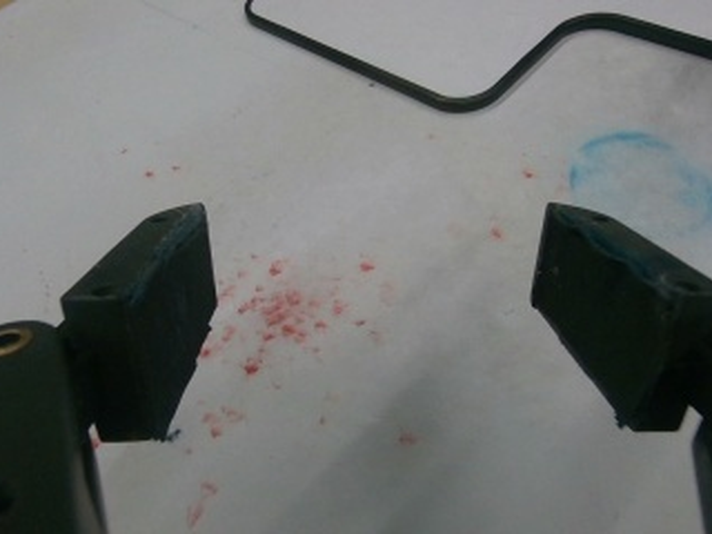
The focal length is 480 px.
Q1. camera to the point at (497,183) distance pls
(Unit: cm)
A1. I'd estimate 17.7 centimetres.

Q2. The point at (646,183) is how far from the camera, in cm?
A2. I'd estimate 16.6 centimetres.

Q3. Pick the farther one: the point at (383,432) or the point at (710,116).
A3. I'd go with the point at (710,116).

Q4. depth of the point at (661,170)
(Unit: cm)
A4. About 16.8 centimetres from the camera.

